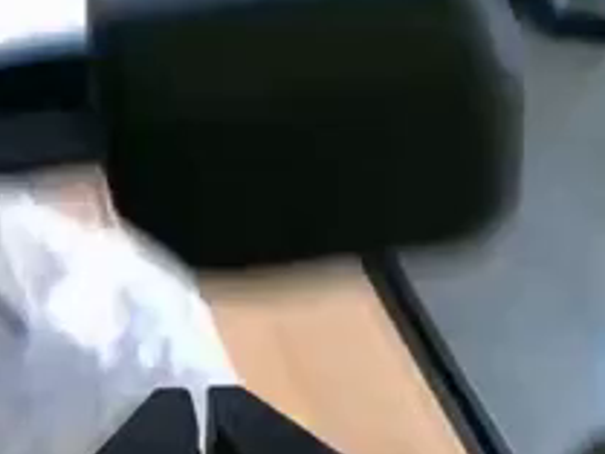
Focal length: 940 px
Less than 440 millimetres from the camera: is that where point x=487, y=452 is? Yes
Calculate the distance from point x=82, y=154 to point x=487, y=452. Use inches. Around 10.4 inches
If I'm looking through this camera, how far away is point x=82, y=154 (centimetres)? Around 9.6 centimetres
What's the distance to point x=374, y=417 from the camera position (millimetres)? Around 326 millimetres
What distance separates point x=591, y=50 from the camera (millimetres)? Around 2991 millimetres
